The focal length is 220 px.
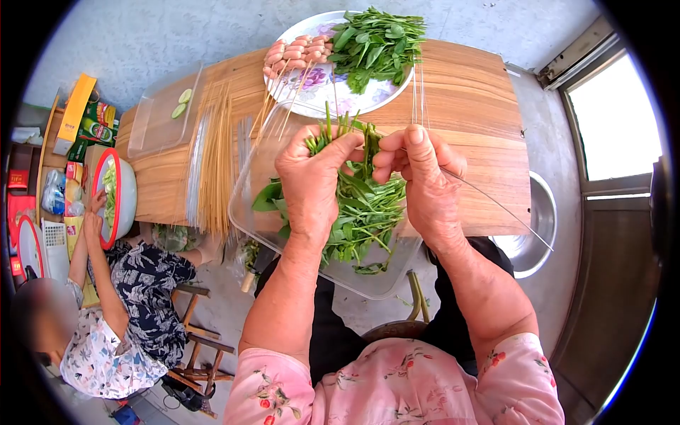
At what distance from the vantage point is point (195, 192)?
1.599 feet

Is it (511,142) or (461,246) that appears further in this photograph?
(511,142)

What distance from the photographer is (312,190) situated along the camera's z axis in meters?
0.20

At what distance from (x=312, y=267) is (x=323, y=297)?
0.19 metres

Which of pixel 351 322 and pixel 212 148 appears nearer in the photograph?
pixel 212 148

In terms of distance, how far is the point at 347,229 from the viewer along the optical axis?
388 mm

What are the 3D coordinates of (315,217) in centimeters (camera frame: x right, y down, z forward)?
(-1.9, 0.6, 21.0)

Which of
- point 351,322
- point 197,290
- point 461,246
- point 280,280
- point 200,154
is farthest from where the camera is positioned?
point 197,290

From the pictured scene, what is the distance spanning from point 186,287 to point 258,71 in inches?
39.03

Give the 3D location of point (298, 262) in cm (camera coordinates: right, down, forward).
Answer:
(-3.9, 5.3, 22.3)

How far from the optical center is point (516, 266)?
2.064ft

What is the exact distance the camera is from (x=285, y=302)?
228 mm

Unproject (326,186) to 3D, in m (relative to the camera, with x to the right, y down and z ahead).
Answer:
(-0.009, -0.024, 0.208)

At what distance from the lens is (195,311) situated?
852 millimetres

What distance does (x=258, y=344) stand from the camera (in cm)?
22.7

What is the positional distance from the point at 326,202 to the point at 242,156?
0.34m

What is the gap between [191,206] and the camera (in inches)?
19.32

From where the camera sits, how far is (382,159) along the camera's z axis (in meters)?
0.20

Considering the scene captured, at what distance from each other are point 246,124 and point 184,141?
0.782ft

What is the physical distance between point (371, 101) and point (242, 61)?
403mm

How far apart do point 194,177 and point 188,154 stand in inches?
3.11

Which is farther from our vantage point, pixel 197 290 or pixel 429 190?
pixel 197 290

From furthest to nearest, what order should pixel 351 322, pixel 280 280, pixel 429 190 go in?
pixel 351 322 > pixel 280 280 > pixel 429 190
